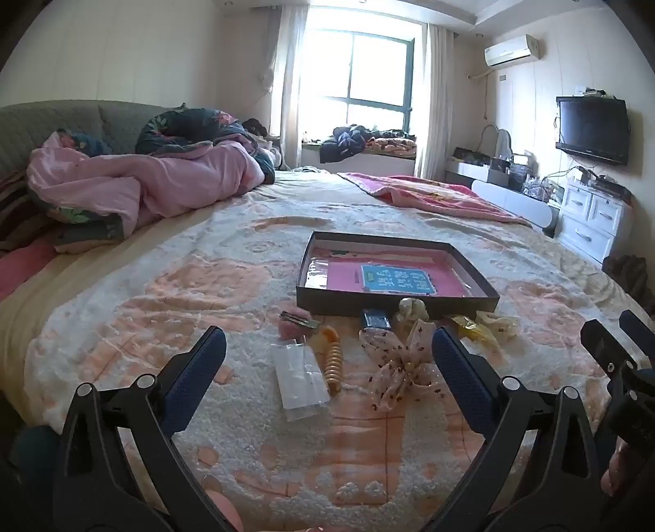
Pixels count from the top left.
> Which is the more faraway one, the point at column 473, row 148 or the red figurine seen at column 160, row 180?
Not in this picture.
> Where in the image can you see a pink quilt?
column 143, row 184
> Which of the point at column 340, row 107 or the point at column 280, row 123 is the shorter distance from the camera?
The point at column 280, row 123.
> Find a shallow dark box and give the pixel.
column 392, row 305
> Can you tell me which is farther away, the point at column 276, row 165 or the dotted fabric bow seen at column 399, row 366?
The point at column 276, row 165.
